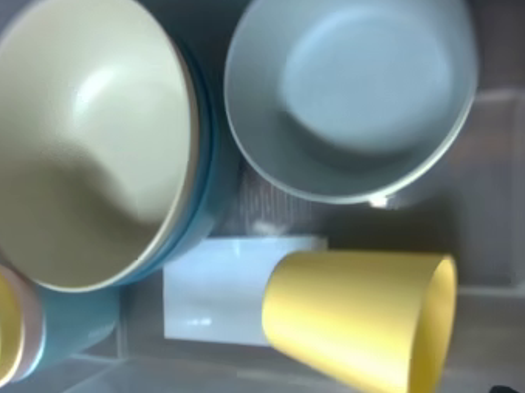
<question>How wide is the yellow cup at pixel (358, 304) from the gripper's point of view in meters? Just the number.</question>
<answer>0.066</answer>
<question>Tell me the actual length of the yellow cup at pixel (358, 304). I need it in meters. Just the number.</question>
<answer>0.093</answer>
